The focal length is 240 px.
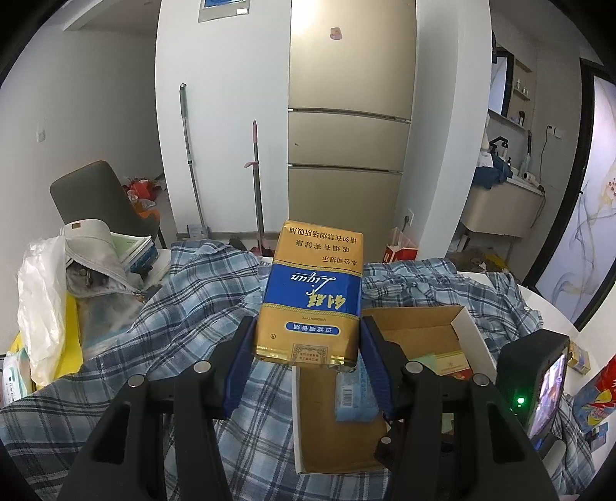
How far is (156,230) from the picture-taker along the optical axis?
1081 millimetres

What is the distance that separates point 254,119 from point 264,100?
5.24 inches

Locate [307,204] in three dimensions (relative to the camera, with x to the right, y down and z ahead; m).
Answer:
(-0.003, -0.254, 1.070)

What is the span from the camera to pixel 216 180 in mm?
1469

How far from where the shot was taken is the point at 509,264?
160.6 cm

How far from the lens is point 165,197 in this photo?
7.984 feet

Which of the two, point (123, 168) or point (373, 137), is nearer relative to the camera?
point (373, 137)

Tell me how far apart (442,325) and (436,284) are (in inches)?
3.47

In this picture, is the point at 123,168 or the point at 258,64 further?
the point at 123,168

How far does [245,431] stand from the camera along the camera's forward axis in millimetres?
188

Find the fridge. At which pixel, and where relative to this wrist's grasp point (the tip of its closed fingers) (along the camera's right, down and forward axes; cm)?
(349, 116), offset (16.6, -61.5, 69.0)

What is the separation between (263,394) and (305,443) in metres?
0.070

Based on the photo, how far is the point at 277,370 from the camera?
245 mm

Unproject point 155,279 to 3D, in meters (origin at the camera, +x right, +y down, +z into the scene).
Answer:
(-0.264, 0.033, 0.349)

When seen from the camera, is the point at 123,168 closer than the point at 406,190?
No

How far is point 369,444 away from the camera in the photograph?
0.178m

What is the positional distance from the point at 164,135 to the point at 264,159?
2.444 feet

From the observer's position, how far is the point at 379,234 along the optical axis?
1.169 metres
